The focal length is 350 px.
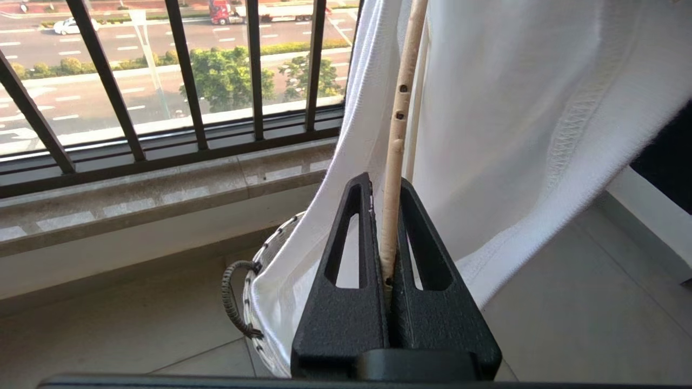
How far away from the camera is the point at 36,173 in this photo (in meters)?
0.72

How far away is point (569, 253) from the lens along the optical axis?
1221 mm

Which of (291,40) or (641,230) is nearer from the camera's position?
(291,40)

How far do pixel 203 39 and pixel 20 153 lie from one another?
0.44m

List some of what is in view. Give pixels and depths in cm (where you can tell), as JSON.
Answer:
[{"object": "hanger", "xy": [397, 140]}, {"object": "stone sill", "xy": [135, 199], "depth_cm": 77.0}]

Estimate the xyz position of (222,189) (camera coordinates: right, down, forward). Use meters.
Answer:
(-0.288, -0.023, 0.817)

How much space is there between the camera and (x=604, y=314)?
108.6cm

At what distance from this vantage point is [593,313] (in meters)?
1.08

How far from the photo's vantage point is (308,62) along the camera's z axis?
816 millimetres

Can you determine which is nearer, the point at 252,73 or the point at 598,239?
the point at 252,73

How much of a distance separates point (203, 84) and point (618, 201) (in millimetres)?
1463

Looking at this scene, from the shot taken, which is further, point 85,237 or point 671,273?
point 671,273

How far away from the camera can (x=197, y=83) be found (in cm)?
73.9

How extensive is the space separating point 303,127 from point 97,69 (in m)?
0.44

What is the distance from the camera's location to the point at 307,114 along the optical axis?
0.87 m

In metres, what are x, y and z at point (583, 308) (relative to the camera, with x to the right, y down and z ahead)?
(0.745, 0.343, 1.090)

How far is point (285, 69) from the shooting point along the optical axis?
0.80 metres

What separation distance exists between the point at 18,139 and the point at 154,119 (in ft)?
0.80
